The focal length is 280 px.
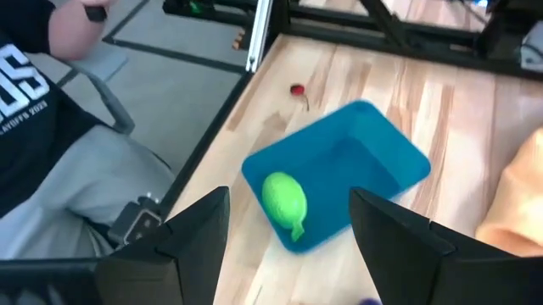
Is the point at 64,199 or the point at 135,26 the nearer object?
the point at 64,199

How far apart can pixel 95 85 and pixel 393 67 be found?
0.763 meters

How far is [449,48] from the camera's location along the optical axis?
0.444 m

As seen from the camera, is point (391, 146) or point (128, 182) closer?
point (391, 146)

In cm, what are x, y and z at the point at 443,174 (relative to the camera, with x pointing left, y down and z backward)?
(-22.6, 3.0, -35.8)

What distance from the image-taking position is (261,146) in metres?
0.409

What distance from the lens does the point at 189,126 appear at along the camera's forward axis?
149.2 cm

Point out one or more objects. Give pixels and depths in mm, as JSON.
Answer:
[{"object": "seated person", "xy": [51, 145], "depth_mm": 629}]

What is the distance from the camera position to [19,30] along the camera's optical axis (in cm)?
57.6

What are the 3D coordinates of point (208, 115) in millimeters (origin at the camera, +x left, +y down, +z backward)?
(339, -196, -1516)

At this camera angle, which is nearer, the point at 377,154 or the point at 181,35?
the point at 377,154

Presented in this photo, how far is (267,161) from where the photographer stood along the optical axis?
13.29 inches

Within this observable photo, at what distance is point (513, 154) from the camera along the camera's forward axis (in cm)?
36.0

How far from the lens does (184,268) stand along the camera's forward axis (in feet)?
0.198

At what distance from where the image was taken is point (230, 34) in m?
1.861

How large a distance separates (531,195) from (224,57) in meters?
1.689

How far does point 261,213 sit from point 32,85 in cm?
60.8

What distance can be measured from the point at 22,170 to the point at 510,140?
2.859 ft
